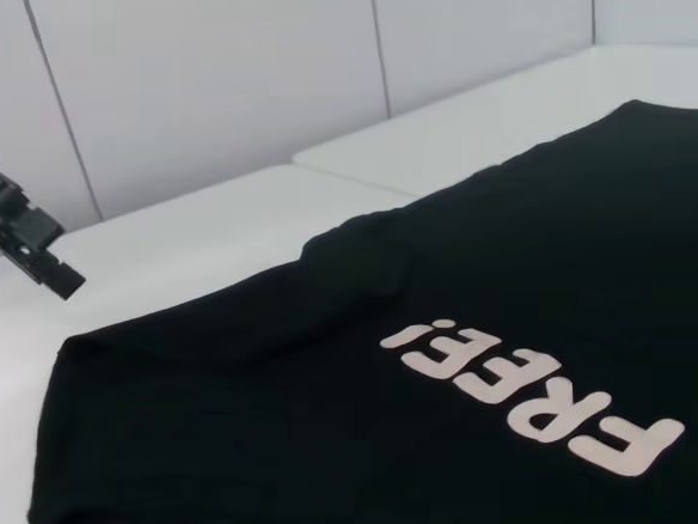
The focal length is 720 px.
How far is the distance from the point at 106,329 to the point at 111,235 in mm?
249

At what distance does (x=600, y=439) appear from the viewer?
328 millimetres

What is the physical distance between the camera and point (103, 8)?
0.779 metres

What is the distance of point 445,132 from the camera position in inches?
34.15

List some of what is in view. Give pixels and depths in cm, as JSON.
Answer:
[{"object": "shirt", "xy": [502, 256], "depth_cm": 52.5}]

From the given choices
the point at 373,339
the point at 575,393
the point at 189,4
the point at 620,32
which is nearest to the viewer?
the point at 575,393

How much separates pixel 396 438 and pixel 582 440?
0.087 metres

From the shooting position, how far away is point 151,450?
0.383 meters

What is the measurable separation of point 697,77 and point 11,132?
79.2 centimetres

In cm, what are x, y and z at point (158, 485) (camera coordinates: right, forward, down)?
(-9.3, 35.6, 10.9)

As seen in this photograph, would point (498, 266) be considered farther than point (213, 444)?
Yes

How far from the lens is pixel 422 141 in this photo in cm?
84.8

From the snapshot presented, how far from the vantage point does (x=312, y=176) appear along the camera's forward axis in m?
0.802

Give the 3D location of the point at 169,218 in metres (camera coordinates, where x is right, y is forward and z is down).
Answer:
(-0.188, 0.759, -0.046)

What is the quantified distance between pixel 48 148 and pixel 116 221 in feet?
0.359

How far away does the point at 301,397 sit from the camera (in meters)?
0.403

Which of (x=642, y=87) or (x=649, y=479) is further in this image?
(x=642, y=87)

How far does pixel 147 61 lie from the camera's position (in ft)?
2.676
